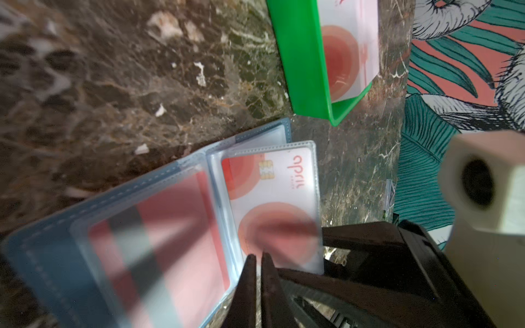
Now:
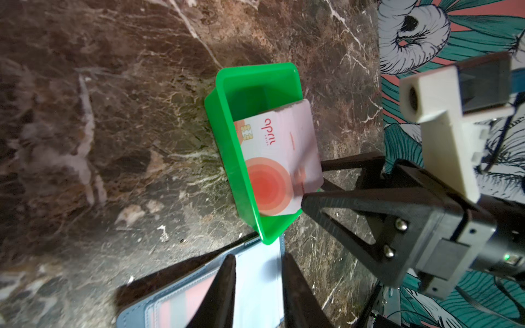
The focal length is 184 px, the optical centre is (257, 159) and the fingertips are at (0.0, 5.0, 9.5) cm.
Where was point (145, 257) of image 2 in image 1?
[179, 91]
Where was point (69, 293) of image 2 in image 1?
[86, 84]
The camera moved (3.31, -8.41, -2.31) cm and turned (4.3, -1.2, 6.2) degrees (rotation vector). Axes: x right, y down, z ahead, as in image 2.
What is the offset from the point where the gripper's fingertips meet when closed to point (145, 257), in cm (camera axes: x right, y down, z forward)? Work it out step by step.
In image 1: (179, 91)
Lens distortion: small
With the camera's turn undone = (179, 91) rotated by (-4.3, 1.2, -6.2) degrees = (179, 115)
Parallax in y = 115 − 257 = -142 px
Pixels from centre = 115 − 159 = -44 px
Depth = (focal length × move down − pixels from centre × move ahead) ÷ parallax = (184 × (-8.41) − (-44) × (-2.31)) ÷ (-142) = (-1547.44 − 101.64) ÷ (-142) = -1649.08 ÷ (-142) = 11.6 cm
Right of the camera ≈ -7.1 cm
Down from the camera ≈ 5.8 cm
From the fingertips = (right, down, depth) − fingertips = (-7.1, 5.8, 11.6) − (0.0, 5.0, 9.5) = (-7.1, 0.8, 2.1) cm
Would the fingertips close on that exact spot? no
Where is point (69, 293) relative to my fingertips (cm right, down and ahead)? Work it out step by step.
In image 1: (86, 84)
Lens distortion: small
With the camera's turn undone = (86, 84) rotated by (-4.3, 1.2, -6.2) degrees = (91, 119)
Parallax in y = 119 − 293 = -174 px
Pixels from centre = 119 − 159 = -40 px
Depth = (focal length × move down − pixels from centre × move ahead) ÷ parallax = (184 × (-8.41) − (-40) × (-2.31)) ÷ (-174) = (-1547.44 − 92.4) ÷ (-174) = -1639.84 ÷ (-174) = 9.4 cm
Right of the camera ≈ -9.7 cm
Down from the camera ≈ 6.5 cm
From the fingertips = (right, down, depth) − fingertips = (-9.7, 6.5, 9.4) − (0.0, 5.0, 9.5) = (-9.7, 1.5, -0.1) cm
Would the fingertips close on that exact spot? no
